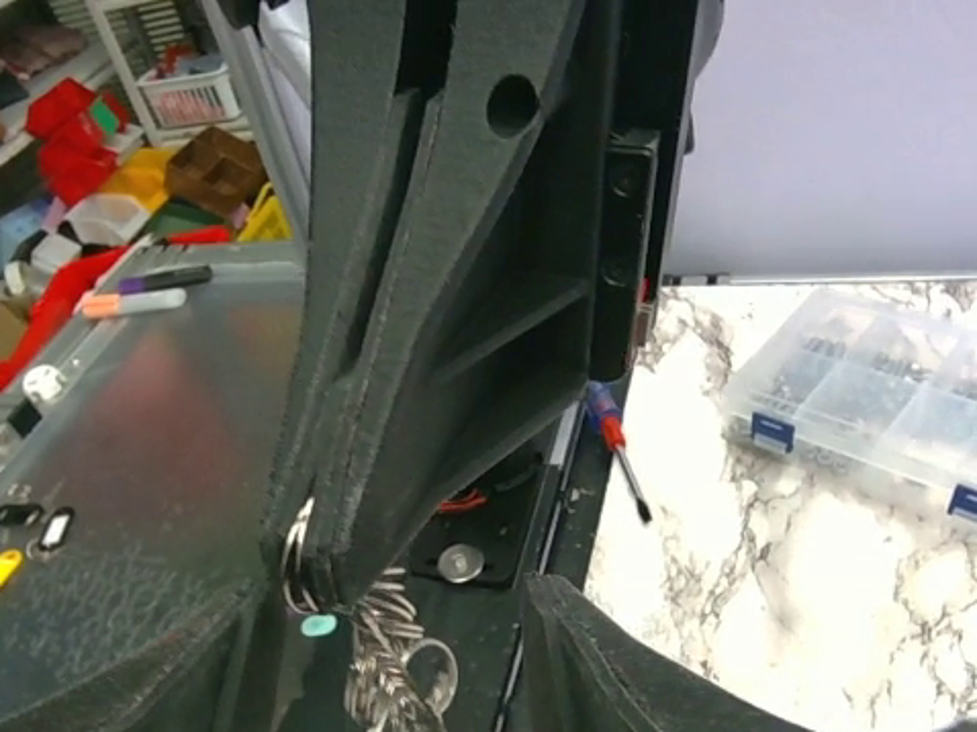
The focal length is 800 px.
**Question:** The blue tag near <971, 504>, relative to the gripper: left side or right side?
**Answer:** right

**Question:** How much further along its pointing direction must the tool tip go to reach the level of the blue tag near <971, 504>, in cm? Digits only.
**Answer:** 18.6

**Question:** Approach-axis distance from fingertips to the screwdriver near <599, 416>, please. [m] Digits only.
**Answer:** 0.328

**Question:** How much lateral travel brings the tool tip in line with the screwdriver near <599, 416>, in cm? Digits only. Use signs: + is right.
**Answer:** 12.8

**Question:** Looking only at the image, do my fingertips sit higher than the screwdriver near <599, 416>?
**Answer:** no

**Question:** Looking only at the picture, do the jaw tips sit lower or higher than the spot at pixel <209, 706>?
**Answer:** higher

